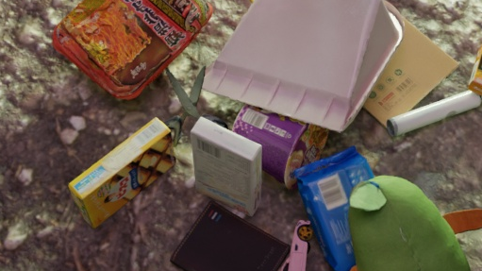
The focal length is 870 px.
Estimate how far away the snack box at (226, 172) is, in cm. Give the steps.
Edges: (200, 117), (252, 215)
True size ≈ 13.7 cm
Size in the image = √((252 − 200)² + (215 − 117)²) = 111 px
Distance = focal length × true size ÷ size in the image = 870 × 13.7 ÷ 111 = 107.4 cm
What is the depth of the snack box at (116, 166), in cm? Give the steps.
Edges: (78, 208), (175, 131)
True size ≈ 15.7 cm
Size in the image = √((175 − 78)² + (208 − 131)²) = 124 px
Distance = focal length × true size ÷ size in the image = 870 × 15.7 ÷ 124 = 110.2 cm
